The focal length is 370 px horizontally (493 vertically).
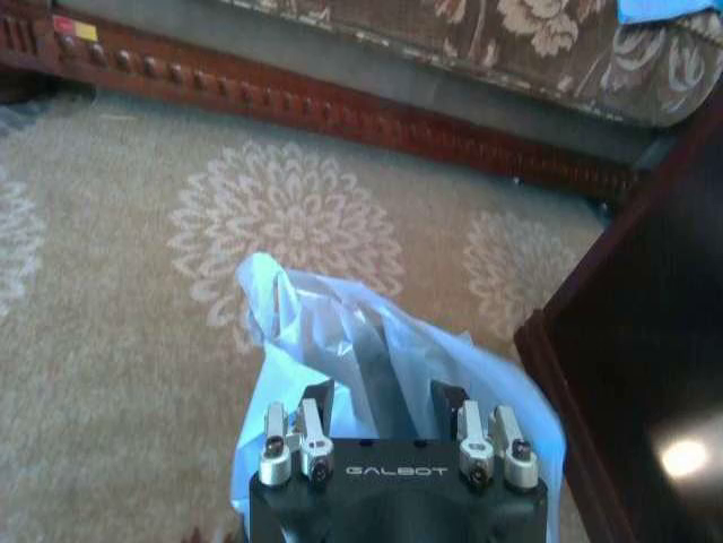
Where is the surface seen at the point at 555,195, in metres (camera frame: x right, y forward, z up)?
(0.592, 1.150, 0.187)

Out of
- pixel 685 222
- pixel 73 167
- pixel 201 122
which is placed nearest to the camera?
pixel 685 222

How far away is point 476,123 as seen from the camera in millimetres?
855

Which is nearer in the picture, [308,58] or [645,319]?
[645,319]

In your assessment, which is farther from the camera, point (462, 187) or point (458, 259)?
point (462, 187)

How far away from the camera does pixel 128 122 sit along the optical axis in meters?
0.719

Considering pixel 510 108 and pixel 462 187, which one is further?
pixel 462 187

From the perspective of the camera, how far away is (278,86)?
699 millimetres

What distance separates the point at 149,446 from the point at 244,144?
1.654ft

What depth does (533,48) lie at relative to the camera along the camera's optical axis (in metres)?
0.677

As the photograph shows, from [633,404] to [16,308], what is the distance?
0.888 m

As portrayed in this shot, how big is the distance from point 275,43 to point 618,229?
0.633 metres

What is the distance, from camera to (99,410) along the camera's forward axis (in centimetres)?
46.1

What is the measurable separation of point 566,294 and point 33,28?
3.104 feet

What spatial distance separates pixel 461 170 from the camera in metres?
1.035

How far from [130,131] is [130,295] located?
30.1 centimetres

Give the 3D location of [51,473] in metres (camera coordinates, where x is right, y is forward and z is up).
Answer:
(-0.358, 0.414, -0.169)

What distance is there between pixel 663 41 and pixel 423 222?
0.554 metres

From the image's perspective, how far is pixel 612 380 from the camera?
1.933 feet

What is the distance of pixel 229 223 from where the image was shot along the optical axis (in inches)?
26.67

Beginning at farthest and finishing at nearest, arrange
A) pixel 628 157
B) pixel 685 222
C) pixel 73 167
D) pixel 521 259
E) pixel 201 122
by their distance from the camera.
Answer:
pixel 628 157 → pixel 521 259 → pixel 201 122 → pixel 73 167 → pixel 685 222

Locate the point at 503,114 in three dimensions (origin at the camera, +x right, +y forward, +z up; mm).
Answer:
(318, 852, 278)

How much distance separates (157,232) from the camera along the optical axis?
61.9 cm
